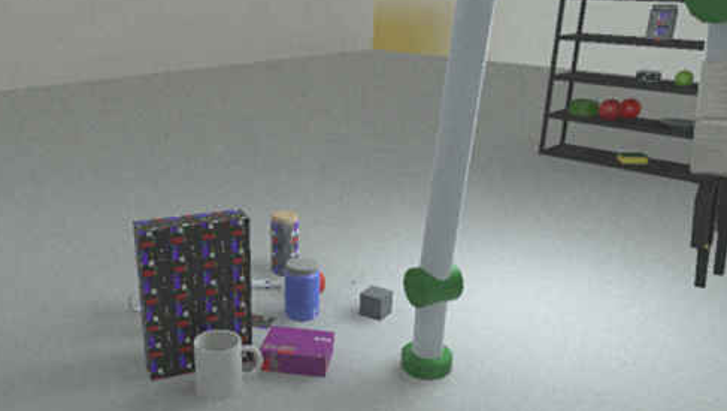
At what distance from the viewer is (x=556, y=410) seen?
1200mm

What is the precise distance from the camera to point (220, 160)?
2.712 meters

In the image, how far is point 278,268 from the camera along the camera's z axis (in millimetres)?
1671

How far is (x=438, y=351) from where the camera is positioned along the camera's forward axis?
50.22 inches

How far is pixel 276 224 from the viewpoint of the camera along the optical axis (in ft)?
5.386

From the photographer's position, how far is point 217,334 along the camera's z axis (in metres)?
1.216

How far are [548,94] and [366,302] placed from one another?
5.536ft

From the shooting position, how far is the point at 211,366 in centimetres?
114.9

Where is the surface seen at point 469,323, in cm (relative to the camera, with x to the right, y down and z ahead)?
(22.2, 25.1, 149.1)

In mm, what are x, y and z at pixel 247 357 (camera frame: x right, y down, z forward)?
(-221, 288, 1289)

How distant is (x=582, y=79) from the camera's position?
2.790 metres

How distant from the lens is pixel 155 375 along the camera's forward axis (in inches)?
47.81

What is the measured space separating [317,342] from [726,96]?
79.9cm

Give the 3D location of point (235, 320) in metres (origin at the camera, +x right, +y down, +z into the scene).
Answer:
(-0.236, 0.211, 1.255)

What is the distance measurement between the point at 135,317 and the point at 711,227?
110.7cm
